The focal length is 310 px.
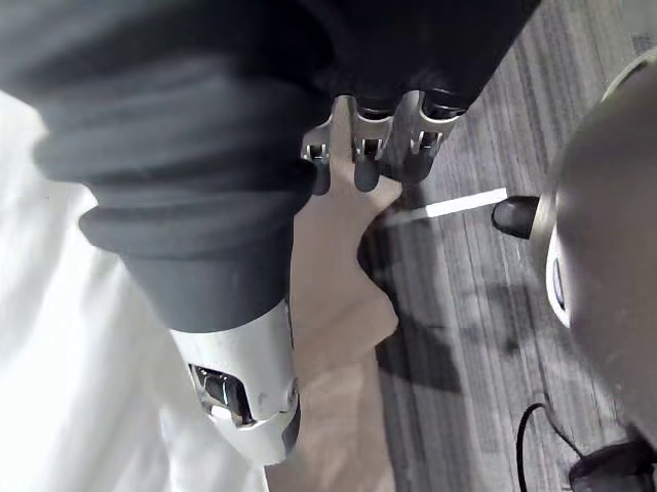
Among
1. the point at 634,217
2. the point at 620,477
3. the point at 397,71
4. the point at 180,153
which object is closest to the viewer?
the point at 180,153

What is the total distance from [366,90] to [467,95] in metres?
0.047

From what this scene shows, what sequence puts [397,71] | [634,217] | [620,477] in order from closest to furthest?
[397,71] → [634,217] → [620,477]

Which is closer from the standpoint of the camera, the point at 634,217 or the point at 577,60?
the point at 634,217

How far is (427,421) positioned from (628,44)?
0.748 meters

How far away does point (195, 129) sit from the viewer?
49 millimetres

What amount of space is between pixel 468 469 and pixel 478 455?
0.038 meters

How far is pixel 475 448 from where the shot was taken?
0.602m

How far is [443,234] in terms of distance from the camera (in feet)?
2.009

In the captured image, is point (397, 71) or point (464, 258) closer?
point (397, 71)

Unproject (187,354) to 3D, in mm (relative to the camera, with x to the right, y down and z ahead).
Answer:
(-30, 22, 70)

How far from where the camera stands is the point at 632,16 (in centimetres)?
47.5

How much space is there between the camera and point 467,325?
60.4 centimetres

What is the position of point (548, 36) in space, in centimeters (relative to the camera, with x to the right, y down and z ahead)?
(39.0, -37.9, 52.3)

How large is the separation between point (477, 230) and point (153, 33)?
63.1 centimetres

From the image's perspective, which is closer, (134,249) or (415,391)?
(134,249)

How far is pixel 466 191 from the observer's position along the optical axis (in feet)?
1.932

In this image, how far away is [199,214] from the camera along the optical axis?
5.4 centimetres

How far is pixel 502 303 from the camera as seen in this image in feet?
1.895

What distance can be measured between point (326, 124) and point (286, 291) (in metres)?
0.071

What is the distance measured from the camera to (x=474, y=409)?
60.3 cm

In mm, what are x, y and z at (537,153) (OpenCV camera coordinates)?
(376, -181, 537)

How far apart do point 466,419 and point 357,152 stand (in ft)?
2.096
